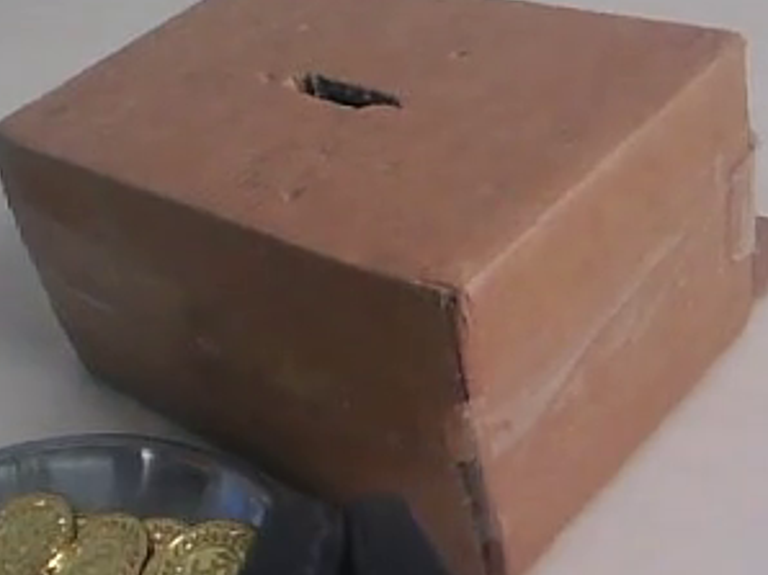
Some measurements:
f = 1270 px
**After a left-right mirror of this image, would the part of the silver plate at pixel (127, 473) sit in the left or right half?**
right

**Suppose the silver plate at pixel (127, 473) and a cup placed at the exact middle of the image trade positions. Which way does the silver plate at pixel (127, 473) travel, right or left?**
right

